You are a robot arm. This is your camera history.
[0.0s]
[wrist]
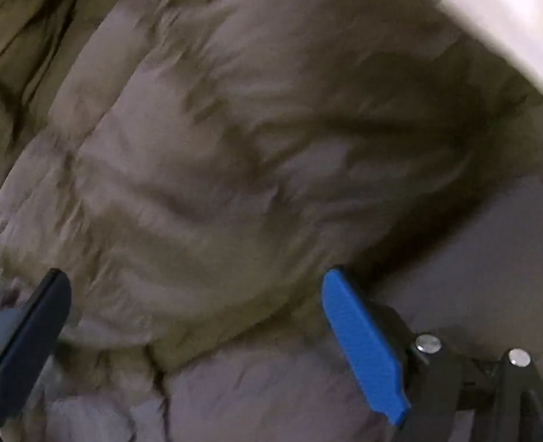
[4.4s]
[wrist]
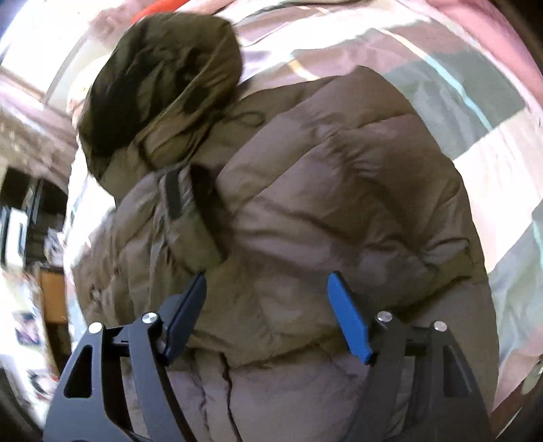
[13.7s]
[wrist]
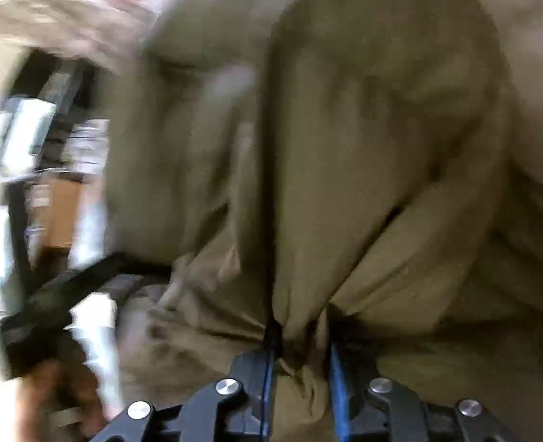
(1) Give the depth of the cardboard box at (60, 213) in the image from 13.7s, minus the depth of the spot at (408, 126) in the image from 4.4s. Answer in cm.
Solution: 110.0
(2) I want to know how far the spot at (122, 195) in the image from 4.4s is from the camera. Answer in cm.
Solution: 29.8
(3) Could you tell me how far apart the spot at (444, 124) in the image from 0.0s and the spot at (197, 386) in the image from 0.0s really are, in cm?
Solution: 21.1
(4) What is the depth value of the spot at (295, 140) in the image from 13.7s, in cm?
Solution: 8.8
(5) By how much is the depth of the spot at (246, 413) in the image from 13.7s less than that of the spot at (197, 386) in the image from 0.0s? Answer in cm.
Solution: 15.6
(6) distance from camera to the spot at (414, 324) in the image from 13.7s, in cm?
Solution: 9.4
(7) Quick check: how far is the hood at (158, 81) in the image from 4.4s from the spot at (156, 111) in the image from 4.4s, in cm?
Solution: 6.0
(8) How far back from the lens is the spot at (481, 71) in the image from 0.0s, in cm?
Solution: 14.3
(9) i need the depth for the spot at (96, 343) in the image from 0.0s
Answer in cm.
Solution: 26.2
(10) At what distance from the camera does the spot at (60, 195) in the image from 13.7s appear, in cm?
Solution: 125.7
